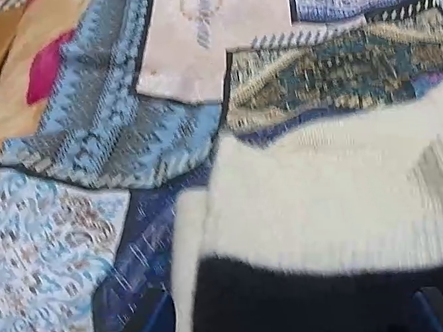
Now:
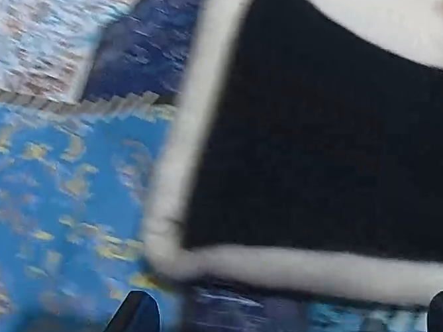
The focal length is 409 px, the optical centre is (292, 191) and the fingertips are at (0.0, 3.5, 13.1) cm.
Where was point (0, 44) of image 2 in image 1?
[10, 324]
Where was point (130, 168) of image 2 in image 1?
out of view
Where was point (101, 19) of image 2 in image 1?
[92, 275]
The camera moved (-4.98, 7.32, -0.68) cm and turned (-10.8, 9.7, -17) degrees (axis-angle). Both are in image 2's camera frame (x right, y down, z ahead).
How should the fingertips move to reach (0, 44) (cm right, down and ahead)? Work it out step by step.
Match in image 1: (10, 324)
Lens distortion: too large to triangulate
Estimated depth ≈ 18.0 cm
Right of the camera ≈ -16.8 cm
Down from the camera ≈ -8.5 cm
From the fingertips = (right, down, depth) − fingertips = (-16.8, -8.5, 18.0) − (0.0, 3.5, 13.1) = (-16.8, -12.0, 4.9) cm
If I closed now, would that point be between the fingertips? no
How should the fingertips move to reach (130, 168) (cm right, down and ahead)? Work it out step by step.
Match in image 1: out of view, so can't triangulate
Estimated depth ≈ 17.1 cm
Right of the camera ≈ -7.2 cm
Down from the camera ≈ -1.0 cm
From the fingertips = (right, down, depth) − fingertips = (-7.2, -1.0, 17.1) − (0.0, 3.5, 13.1) = (-7.2, -4.5, 4.0) cm
If I closed now, would that point be between the fingertips? no
